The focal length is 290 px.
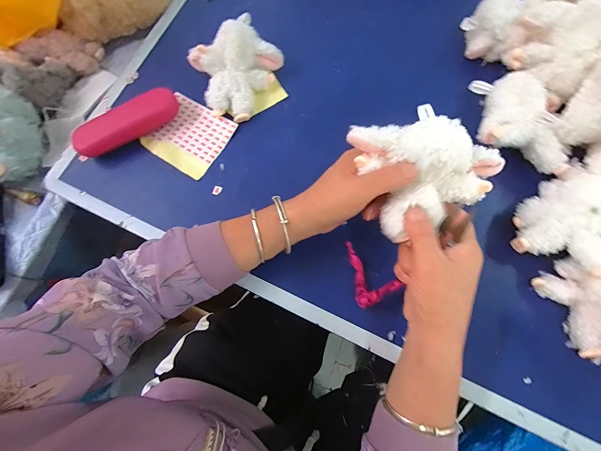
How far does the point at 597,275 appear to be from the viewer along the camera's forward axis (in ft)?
1.005

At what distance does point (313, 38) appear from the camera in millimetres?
463

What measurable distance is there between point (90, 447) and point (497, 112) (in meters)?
0.515

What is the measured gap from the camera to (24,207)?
1.419 ft

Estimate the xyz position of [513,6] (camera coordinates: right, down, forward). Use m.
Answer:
(0.279, -0.286, 0.386)

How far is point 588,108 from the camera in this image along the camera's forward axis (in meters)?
0.321

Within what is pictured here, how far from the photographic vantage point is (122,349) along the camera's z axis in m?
0.301

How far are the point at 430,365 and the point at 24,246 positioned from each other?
0.540m

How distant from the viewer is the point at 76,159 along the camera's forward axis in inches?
16.57

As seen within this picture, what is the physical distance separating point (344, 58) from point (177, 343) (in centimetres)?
53.3

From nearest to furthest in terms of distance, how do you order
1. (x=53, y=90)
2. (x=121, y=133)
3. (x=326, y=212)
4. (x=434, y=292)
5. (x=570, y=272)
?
(x=434, y=292)
(x=326, y=212)
(x=570, y=272)
(x=121, y=133)
(x=53, y=90)

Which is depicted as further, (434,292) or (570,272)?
(570,272)

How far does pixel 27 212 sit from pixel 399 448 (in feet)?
1.865

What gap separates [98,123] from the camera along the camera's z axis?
40.2 centimetres

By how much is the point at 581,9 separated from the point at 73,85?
714 mm

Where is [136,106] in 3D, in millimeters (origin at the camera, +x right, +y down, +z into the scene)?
(-228, -165, 409)

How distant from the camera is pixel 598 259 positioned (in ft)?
1.003

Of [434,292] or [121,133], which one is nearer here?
[434,292]

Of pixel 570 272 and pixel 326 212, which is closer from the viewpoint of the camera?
pixel 326 212

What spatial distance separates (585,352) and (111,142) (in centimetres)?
63.0

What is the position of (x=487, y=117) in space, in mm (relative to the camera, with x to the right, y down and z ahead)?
(238, -138, 375)

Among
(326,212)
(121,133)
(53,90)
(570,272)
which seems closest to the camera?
(326,212)

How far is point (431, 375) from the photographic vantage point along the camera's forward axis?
261 mm
